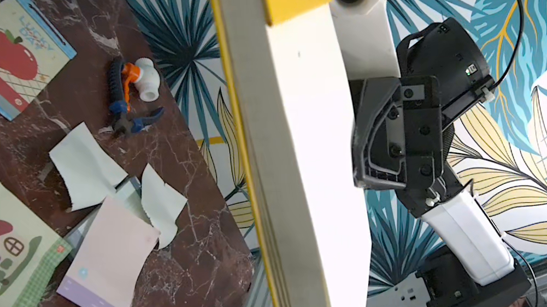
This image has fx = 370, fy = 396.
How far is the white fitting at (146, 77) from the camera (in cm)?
65.4
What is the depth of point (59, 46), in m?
0.49
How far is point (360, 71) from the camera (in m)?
0.25
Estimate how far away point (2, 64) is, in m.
0.40
